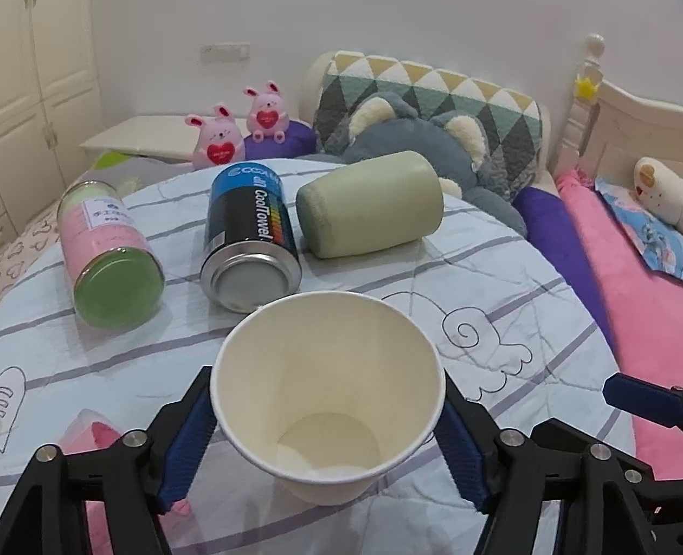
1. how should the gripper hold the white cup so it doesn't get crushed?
gently, with a light squeeze
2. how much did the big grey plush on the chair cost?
i can't tell the plush's price from a photo.
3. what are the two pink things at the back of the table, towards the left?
bunny figures with red hearts
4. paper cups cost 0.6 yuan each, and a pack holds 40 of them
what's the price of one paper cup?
0.6 yuan
5. Which is further off, the point at 517,274 or the point at 113,257?
the point at 517,274
6. Can you tell how far the spot at pixel 120,156 is from the camera?
0.995m
